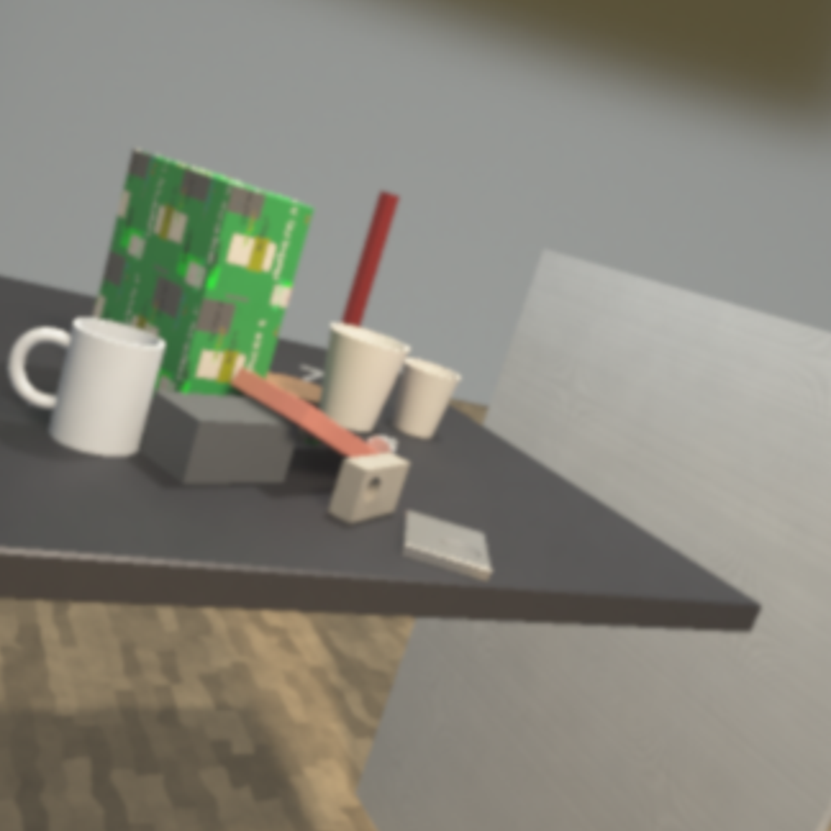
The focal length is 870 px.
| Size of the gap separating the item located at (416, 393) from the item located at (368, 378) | 0.022 m |
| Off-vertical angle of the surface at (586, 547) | 90 degrees |
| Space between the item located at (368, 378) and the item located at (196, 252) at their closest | 0.146 m |
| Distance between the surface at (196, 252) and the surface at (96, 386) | 0.144 m |
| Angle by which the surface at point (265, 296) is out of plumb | 0 degrees |
